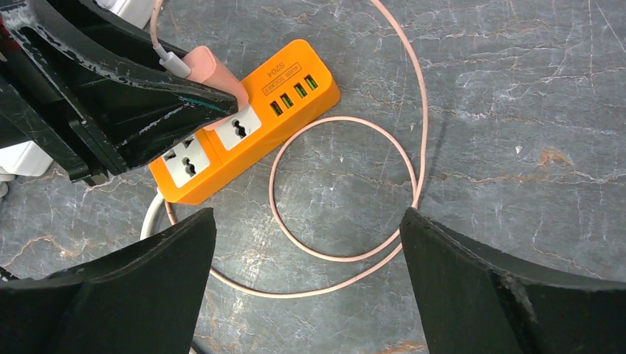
Operator: To make the centring error on the pink charger plug worse, should the camera be rotated right or left?
1) left
2) right
Robot: 2)
Operator: To approach the pink charger plug from its side facing away from the gripper, should you come in from the left or right, in the camera's view?
1) left
2) right
Robot: 1)
